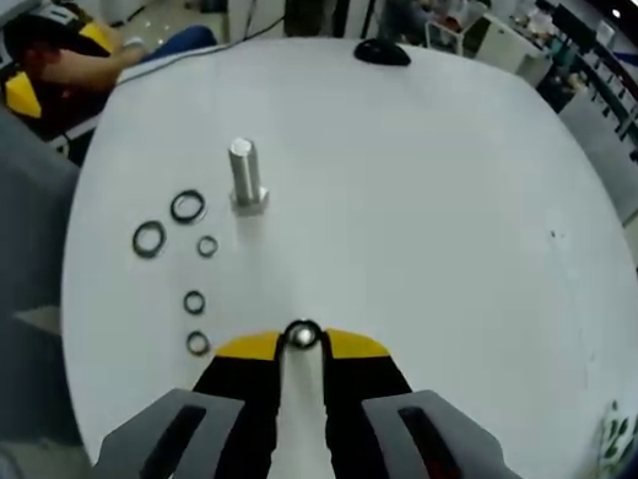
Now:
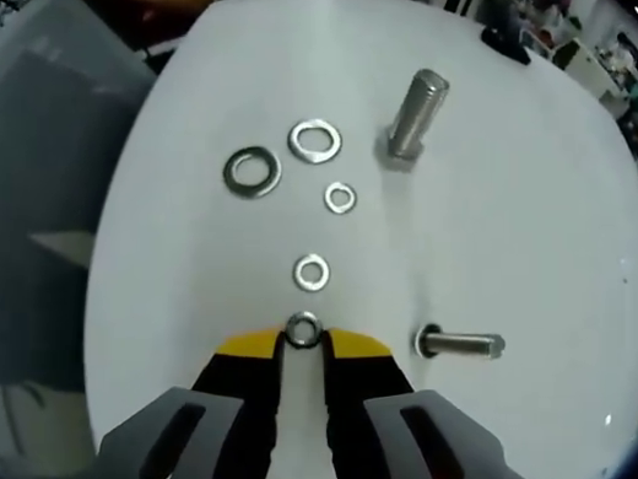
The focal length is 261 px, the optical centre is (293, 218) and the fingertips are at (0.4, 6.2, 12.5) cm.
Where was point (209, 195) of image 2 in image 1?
[125, 262]
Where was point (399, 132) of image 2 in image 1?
[238, 187]
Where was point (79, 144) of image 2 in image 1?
[34, 236]
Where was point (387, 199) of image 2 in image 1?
[243, 240]
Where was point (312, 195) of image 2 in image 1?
[189, 248]
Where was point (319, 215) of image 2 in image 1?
[195, 262]
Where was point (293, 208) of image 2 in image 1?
[178, 260]
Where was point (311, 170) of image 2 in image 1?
[187, 229]
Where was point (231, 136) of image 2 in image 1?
[134, 215]
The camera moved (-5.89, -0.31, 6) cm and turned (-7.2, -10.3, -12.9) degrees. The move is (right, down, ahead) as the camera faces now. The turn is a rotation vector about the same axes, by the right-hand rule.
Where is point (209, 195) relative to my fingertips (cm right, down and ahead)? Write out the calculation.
Match in image 1: (125, 262)
Lens distortion: too large to triangulate
Depth ≈ 15.3 cm
Right of the camera ≈ -5.1 cm
Down from the camera ≈ -1.4 cm
Offset = (right, down, depth) − fingertips = (-5.1, -1.4, 15.3) − (0.4, 6.2, 12.5) = (-5.5, -7.6, 2.8) cm
If I closed now, would that point be between the fingertips? no
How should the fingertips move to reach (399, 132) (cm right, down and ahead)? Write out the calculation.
Match in image 1: (238, 187)
Lens distortion: too large to triangulate
Depth ≈ 13.7 cm
Right of the camera ≈ 6.2 cm
Down from the camera ≈ -5.0 cm
Offset = (right, down, depth) − fingertips = (6.2, -5.0, 13.7) − (0.4, 6.2, 12.5) = (5.8, -11.2, 1.2) cm
If I closed now, would that point be between the fingertips? no
